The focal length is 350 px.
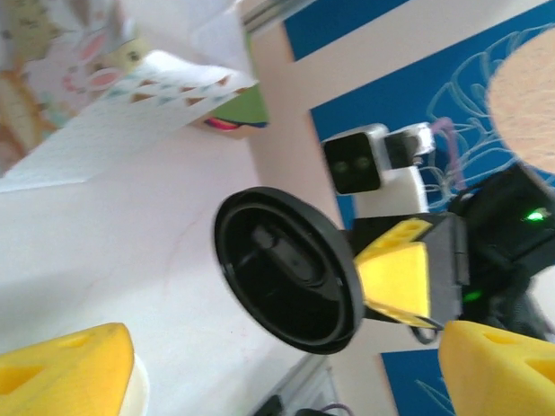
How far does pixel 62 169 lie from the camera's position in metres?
0.338

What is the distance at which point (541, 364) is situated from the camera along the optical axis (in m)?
0.069

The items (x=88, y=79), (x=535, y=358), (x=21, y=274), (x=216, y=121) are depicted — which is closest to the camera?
(x=535, y=358)

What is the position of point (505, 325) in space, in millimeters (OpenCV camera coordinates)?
(170, 88, 259)

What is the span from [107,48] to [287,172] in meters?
0.613

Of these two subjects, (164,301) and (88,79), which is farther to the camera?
(164,301)

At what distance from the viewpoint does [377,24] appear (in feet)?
2.247

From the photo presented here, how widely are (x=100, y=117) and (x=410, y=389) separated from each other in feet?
2.445

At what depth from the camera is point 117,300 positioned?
42.1 cm

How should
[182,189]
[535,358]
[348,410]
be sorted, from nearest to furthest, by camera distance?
[535,358] → [182,189] → [348,410]

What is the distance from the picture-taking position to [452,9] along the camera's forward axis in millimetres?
622

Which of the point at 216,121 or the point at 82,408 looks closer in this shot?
the point at 82,408

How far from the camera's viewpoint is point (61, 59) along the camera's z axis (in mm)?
224

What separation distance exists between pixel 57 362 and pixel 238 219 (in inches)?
4.52

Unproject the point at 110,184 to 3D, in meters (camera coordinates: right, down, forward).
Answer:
(-0.216, -0.030, 0.455)

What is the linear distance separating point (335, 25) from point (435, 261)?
27.13 inches

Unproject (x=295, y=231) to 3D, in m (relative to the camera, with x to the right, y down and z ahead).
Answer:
(0.008, 0.011, 0.160)

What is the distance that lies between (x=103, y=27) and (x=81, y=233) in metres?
0.277

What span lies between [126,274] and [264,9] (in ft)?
2.066

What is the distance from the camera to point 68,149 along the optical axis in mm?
296

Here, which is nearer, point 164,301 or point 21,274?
point 21,274

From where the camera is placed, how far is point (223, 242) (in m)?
0.189

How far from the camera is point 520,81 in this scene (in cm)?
57.9
